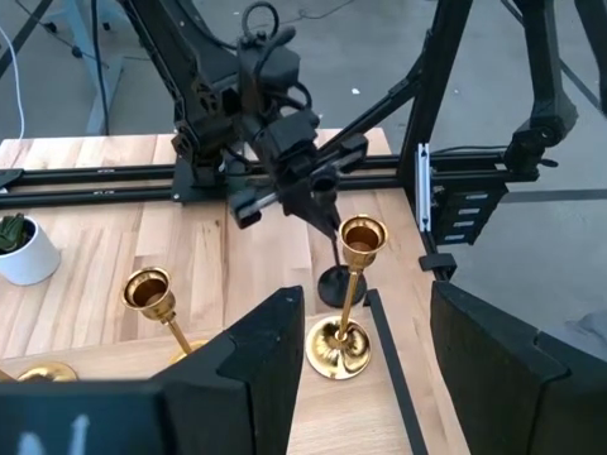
(1) Looking at this photo, what's the depth of the spot at pixel column 127, row 47? Answer in a sentence.
Solution: The spot at pixel column 127, row 47 sits 9.0 feet from the camera.
(2) which one closer to camera, the spot at pixel column 548, row 258 or the spot at pixel column 239, row 421? Answer in a sentence.
Solution: Between the spot at pixel column 548, row 258 and the spot at pixel column 239, row 421, the one more in the foreground is the spot at pixel column 239, row 421.
(3) Find the distance between the spot at pixel column 342, row 364 and the camera. Answer in a sentence.
Solution: Along the camera's viewing axis, the spot at pixel column 342, row 364 is 1.3 feet out.
(4) farther from camera: the spot at pixel column 549, row 225 or the spot at pixel column 401, row 276? Answer in a sentence.
Solution: In terms of distance to the camera, between the spot at pixel column 549, row 225 and the spot at pixel column 401, row 276 the larger belongs to the spot at pixel column 549, row 225.
(5) how far is the spot at pixel column 127, row 47 from the spot at pixel column 550, row 293 in real life
Answer in a sentence.
Solution: In the real scene, the spot at pixel column 550, row 293 and the spot at pixel column 127, row 47 are separated by 9.3 feet, point to point.
(6) What's the z-distance of the spot at pixel column 550, row 293 from the camera? Answer in a sentence.
Solution: The image puts the spot at pixel column 550, row 293 at a depth of 5.2 feet.
